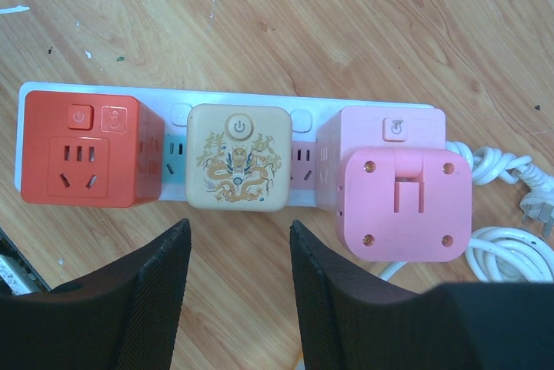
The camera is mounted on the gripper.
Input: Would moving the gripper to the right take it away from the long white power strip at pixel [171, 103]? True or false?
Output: True
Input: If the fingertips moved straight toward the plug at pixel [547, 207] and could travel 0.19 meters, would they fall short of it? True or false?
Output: True
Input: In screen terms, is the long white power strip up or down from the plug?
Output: up
